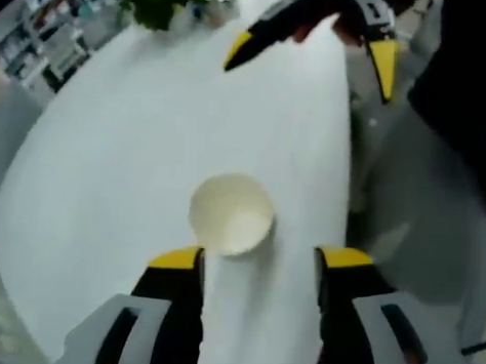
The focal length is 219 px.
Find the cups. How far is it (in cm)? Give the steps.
Pixel: (232, 214)
Edge pixels: (192, 229), (269, 198)
Size in pixels = sqrt((269 - 192)^2 + (229 - 198)^2) = 83 px
Physical size: about 6.8 cm
Depth = focal length * physical size / size in pixels = 219 * 6.8 / 83 = 17.9 cm
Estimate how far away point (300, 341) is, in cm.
18.5
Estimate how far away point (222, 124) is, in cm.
39.0
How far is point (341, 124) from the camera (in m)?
0.355
